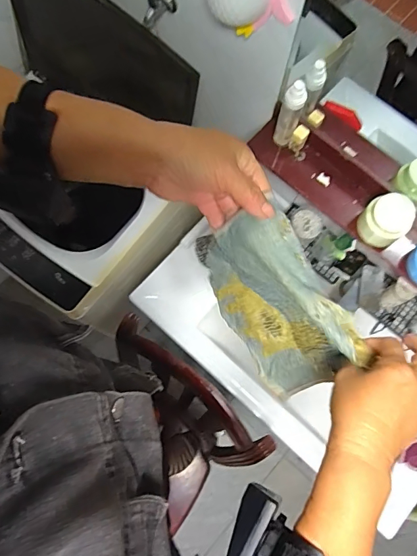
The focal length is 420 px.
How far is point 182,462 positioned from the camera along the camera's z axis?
52.09 inches

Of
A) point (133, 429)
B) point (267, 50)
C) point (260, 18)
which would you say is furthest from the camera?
point (267, 50)

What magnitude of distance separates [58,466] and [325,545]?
0.198 m

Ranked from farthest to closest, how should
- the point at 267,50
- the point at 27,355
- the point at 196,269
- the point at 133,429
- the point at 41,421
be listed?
the point at 196,269, the point at 267,50, the point at 133,429, the point at 27,355, the point at 41,421

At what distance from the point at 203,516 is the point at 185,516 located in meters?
0.056

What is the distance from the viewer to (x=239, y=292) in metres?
0.495

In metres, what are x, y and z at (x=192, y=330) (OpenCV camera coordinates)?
(-0.041, 0.134, 1.065)

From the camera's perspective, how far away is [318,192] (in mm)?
844

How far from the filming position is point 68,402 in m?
0.279

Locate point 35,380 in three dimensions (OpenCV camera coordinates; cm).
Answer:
(-11.7, 6.9, 28.4)

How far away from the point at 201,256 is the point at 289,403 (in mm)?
437

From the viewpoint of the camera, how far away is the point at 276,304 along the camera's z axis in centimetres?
46.8

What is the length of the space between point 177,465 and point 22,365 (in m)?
1.175

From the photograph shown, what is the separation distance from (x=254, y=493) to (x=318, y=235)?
739 millimetres

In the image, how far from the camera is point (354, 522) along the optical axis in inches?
11.91

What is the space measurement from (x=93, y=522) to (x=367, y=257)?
0.917 meters

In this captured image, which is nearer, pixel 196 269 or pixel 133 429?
pixel 133 429

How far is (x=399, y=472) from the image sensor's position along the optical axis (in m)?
0.969

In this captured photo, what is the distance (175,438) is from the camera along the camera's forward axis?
1.342 meters

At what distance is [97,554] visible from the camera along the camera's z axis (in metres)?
0.228

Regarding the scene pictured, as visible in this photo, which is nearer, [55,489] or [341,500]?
[55,489]

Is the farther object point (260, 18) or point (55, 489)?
point (260, 18)

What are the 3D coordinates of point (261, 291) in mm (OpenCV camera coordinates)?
(57, 15, 456)
